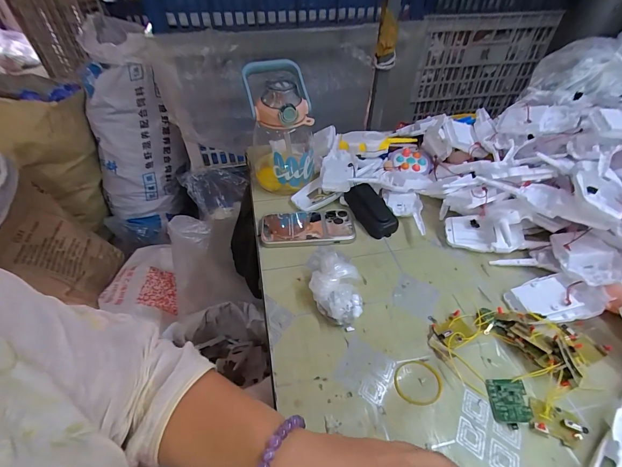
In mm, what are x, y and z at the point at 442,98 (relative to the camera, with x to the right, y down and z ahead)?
(529, -542, 1273)

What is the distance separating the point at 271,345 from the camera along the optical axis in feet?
1.22

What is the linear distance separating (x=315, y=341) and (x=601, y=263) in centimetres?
37.6

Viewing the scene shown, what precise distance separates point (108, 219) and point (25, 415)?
4.392ft

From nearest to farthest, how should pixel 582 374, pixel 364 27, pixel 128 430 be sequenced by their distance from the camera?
pixel 128 430, pixel 582 374, pixel 364 27

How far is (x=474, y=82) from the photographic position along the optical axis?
1.25 m

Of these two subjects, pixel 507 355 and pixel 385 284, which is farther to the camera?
pixel 385 284

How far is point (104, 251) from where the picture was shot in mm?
1161

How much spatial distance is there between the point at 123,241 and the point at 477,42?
156.5cm

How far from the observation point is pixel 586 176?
1.352 feet

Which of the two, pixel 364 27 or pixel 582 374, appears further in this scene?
pixel 364 27

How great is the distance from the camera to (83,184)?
1295mm

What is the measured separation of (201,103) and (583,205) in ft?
3.06

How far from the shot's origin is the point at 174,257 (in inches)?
29.99

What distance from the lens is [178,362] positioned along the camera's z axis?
1.008ft

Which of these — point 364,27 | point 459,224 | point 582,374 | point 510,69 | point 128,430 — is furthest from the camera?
point 510,69

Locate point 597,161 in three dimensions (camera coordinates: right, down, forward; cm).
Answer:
(38.5, -9.7, 42.4)

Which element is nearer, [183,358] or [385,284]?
[183,358]

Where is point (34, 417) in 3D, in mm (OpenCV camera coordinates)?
(-164, 109, 188)

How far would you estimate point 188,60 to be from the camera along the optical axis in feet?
2.86

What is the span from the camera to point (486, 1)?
106.3 cm

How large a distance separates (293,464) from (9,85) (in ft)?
5.67

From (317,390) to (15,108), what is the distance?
1.41 m
